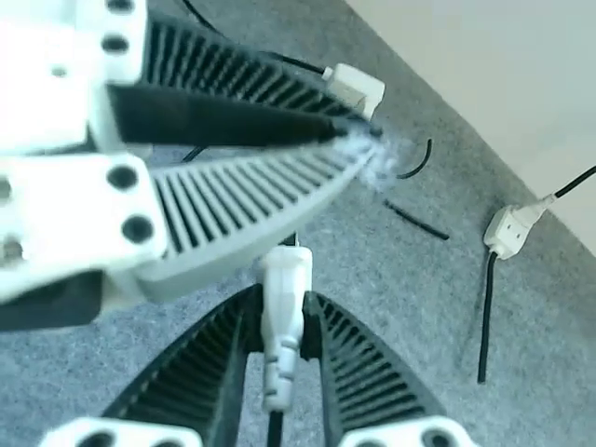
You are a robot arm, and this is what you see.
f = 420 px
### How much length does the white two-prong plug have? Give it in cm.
4.3 cm.

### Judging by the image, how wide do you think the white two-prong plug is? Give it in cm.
1.1 cm.

